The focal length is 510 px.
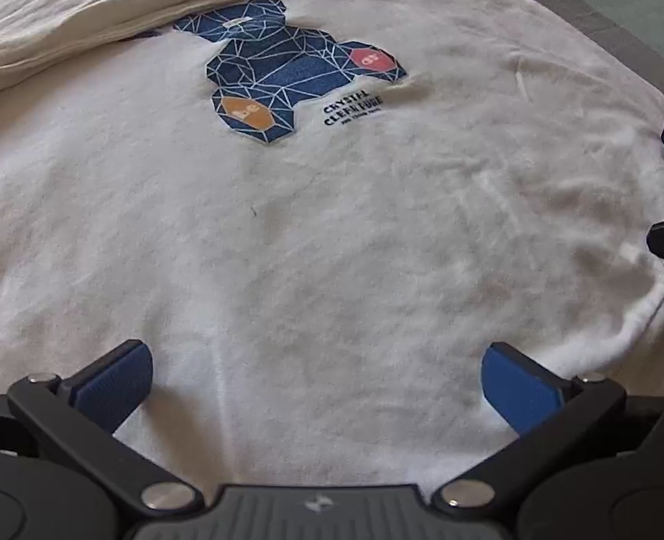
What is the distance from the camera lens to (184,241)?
17.4 cm

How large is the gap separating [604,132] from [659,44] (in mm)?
206

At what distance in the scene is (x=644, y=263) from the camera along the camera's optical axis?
19.9 centimetres

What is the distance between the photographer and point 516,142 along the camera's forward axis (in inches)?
9.15

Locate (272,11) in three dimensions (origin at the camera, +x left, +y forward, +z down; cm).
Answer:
(3.4, 26.8, -14.9)

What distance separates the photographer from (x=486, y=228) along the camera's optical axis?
0.644ft

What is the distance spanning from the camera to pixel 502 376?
130mm

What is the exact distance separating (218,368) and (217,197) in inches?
2.67

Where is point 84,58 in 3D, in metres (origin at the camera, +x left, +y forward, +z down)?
(0.130, 0.228, -0.109)

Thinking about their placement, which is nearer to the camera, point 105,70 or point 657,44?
point 105,70

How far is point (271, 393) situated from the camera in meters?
0.150

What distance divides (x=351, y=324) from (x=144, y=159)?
106 millimetres

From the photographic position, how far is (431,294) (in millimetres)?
178

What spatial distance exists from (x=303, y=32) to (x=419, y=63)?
6.6 cm

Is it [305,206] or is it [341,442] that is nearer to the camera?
[341,442]

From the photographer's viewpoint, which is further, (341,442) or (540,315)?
(540,315)

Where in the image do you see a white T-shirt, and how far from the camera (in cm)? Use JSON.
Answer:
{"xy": [295, 215], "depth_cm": 19.0}

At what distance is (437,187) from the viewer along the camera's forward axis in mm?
204
